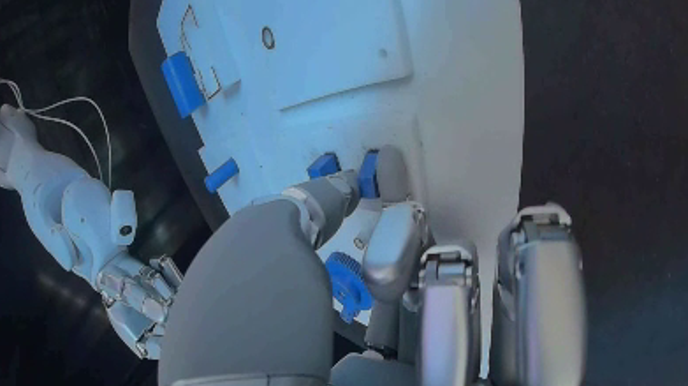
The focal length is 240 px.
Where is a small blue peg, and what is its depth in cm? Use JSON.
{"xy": [347, 284], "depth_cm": 21.8}
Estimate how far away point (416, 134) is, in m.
0.117
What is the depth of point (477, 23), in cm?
7.7
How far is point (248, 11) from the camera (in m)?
0.128
